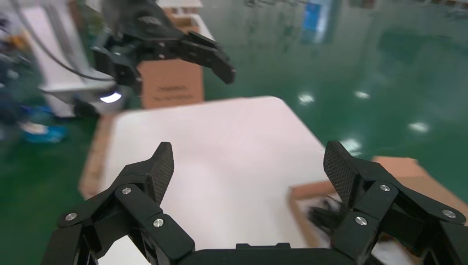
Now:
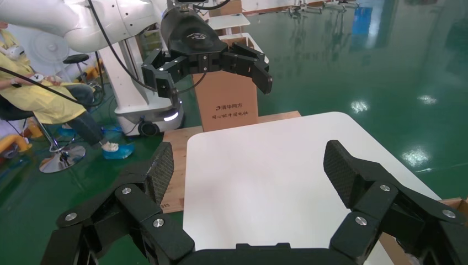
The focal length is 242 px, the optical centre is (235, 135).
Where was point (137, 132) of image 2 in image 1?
[69, 113]
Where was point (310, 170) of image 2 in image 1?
[242, 152]
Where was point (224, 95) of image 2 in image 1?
[168, 76]
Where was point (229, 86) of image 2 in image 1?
[174, 67]
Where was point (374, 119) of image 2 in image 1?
[316, 109]
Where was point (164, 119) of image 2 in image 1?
[103, 100]
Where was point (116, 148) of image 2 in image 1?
[45, 131]
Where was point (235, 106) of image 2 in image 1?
[179, 89]
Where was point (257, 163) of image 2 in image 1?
[189, 144]
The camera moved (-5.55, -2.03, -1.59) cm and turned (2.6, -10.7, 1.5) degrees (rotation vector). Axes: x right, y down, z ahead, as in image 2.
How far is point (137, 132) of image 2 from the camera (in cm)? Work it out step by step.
In image 1: (69, 113)
Lens distortion: small
With the camera's turn undone = (69, 113) rotated by (-2.6, 10.7, -1.5) degrees = (129, 129)
Disparity in x = 129 − 137 = -8 px, too small to triangulate
Depth by eye ≈ 184.4 cm
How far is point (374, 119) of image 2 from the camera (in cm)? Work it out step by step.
In image 1: (316, 109)
Lens distortion: small
With the camera's turn undone = (316, 109) rotated by (-2.6, 10.7, -1.5) degrees = (369, 115)
Disparity in x = 369 − 374 = -5 px, too small to triangulate
Depth by eye ≈ 173.5 cm
